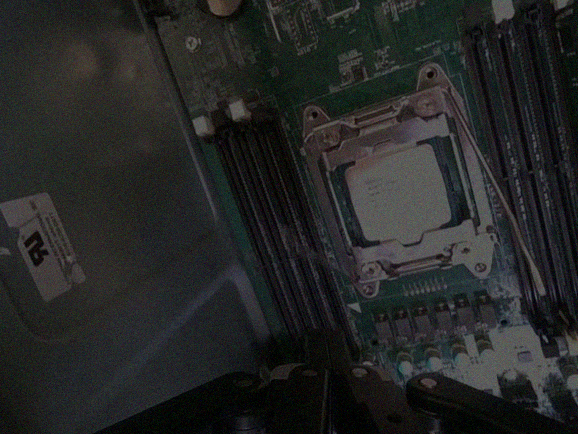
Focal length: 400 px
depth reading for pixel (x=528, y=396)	20 centimetres
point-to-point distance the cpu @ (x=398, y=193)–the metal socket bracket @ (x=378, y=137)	3 centimetres
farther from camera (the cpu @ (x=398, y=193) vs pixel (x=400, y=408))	the cpu @ (x=398, y=193)
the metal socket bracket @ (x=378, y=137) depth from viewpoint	18 centimetres
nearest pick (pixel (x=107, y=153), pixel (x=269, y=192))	pixel (x=107, y=153)
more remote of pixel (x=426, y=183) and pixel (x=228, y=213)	pixel (x=228, y=213)
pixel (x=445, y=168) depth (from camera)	18 centimetres
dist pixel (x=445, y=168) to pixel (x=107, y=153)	14 centimetres
